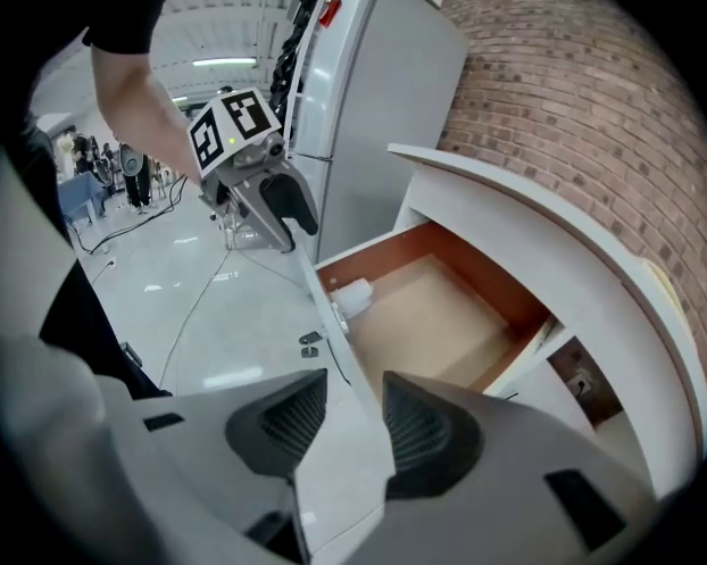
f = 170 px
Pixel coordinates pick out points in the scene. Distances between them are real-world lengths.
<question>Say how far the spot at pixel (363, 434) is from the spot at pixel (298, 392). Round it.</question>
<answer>26 in.</answer>
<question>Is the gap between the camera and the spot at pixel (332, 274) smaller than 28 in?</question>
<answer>Yes.</answer>
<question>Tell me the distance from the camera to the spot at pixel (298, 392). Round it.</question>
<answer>3 in.</answer>
